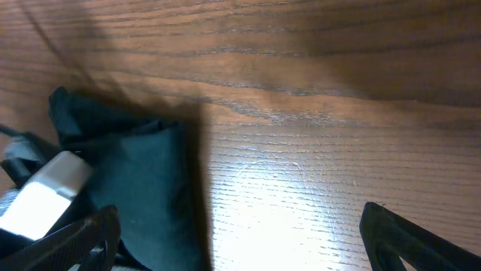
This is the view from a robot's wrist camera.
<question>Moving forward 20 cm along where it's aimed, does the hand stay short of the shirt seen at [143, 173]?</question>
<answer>No</answer>
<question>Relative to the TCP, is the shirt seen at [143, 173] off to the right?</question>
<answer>No</answer>
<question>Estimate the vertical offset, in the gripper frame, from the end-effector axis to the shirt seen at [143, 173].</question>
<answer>3.2 cm down</answer>
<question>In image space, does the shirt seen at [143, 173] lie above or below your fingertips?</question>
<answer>Above</answer>
